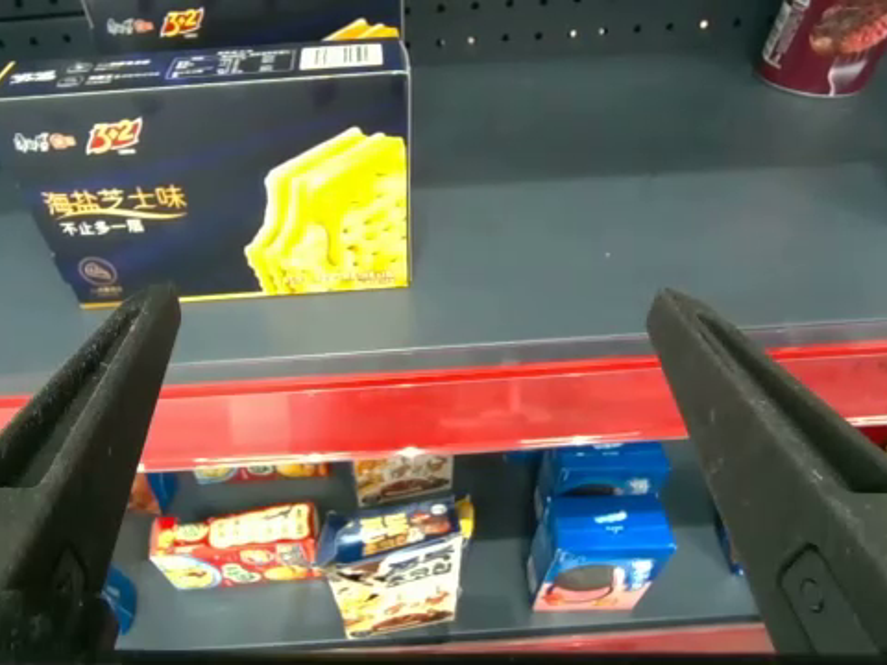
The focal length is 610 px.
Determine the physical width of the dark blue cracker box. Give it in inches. ~4.2 inches.
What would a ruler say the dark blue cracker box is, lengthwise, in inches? ~6.2 inches.
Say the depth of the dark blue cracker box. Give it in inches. ~9.6 inches.
